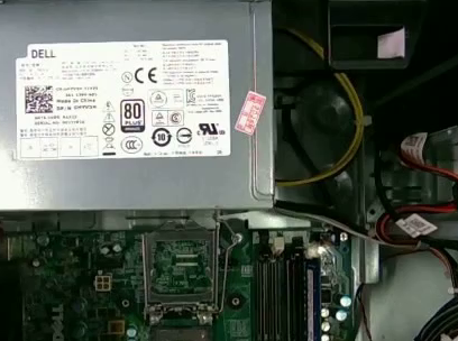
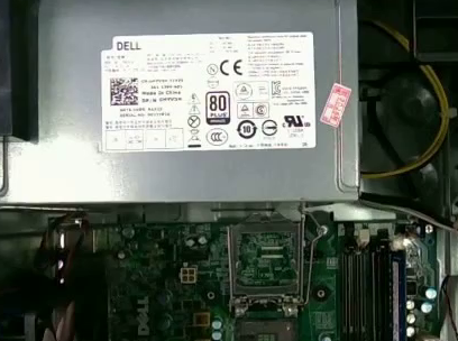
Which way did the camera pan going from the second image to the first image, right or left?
right
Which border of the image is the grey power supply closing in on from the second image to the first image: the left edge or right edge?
left edge
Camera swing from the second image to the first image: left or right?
right
